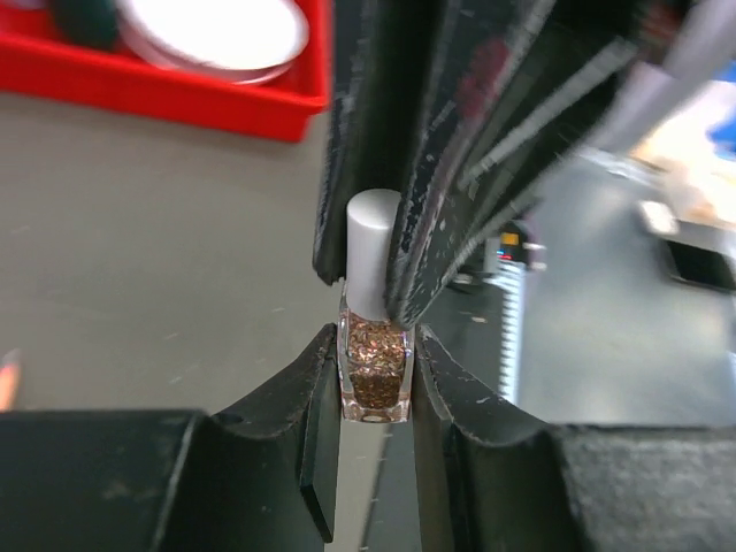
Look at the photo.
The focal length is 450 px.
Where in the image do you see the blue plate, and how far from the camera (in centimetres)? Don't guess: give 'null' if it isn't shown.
null

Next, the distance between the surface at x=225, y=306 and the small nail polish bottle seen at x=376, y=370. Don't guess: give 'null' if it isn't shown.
approximately 34.1 cm

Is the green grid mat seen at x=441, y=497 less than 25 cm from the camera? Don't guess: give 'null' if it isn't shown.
null

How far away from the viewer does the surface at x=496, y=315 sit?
approximately 52.1 cm

